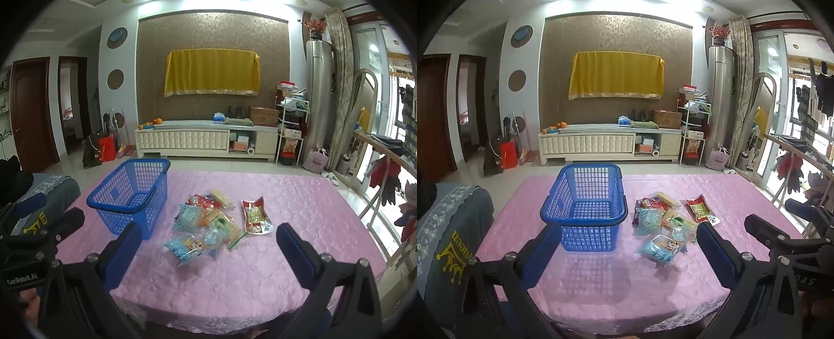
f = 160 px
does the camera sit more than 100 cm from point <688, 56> Yes
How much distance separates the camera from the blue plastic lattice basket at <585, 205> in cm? 51.5
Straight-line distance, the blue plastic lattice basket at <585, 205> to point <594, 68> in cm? 179.5
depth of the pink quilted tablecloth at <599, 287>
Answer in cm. 26.8
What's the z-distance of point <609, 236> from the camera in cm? 32.0
